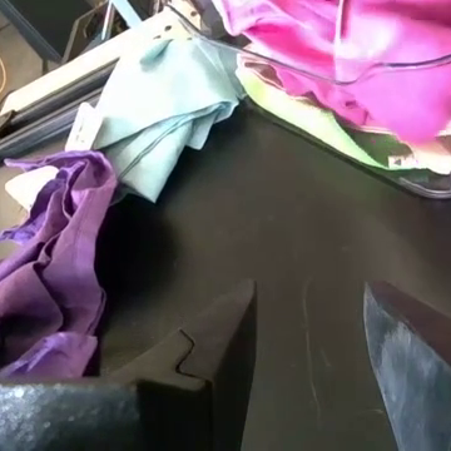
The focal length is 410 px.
Q1. Which should be considered farther from the gripper's fingertips, the purple towel at [9, 327] or the magenta towel at [393, 39]?
A1. purple towel

Q2. Is the teal towel at [173, 89] out of reach for the gripper fingertips if they can only go 5 inches in a straight line? Return a boolean.
A2. True

